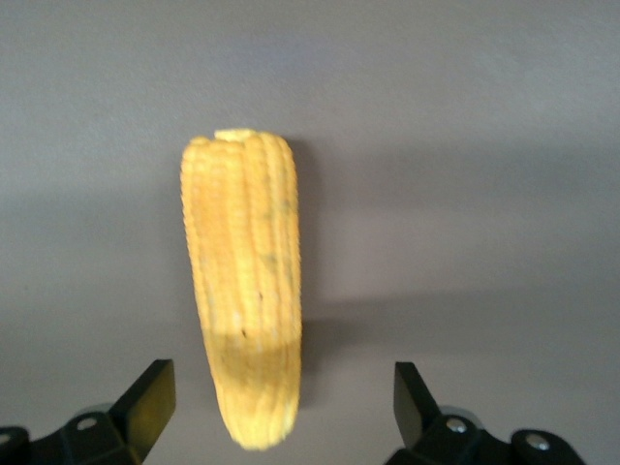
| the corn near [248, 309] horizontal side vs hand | Left. |
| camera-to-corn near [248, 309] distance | 15.8 cm. |
